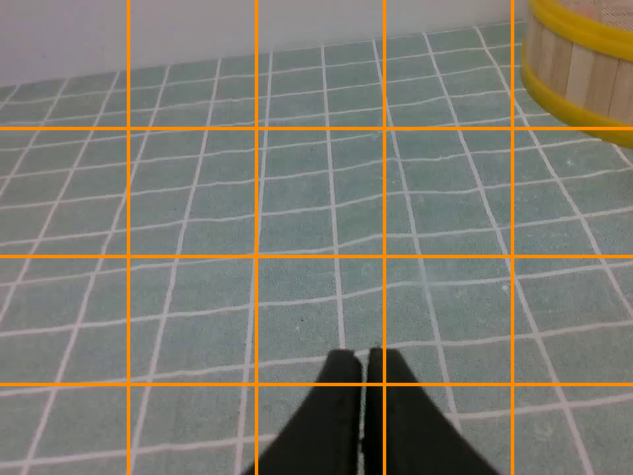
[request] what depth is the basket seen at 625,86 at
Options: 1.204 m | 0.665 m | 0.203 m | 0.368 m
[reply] 0.368 m
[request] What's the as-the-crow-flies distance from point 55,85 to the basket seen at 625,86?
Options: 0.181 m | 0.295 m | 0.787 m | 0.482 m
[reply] 0.482 m
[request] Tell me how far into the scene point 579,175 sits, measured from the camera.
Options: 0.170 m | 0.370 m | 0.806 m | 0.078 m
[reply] 0.370 m
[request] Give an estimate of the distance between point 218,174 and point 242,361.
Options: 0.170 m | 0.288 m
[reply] 0.170 m
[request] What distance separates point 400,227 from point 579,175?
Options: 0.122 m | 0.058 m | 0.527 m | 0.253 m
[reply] 0.122 m
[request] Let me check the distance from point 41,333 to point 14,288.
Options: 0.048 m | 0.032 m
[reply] 0.048 m
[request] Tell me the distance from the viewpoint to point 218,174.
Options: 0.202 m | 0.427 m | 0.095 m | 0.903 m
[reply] 0.427 m
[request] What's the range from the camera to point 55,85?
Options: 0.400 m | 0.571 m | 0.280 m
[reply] 0.571 m
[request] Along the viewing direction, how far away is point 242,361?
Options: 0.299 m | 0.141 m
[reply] 0.299 m
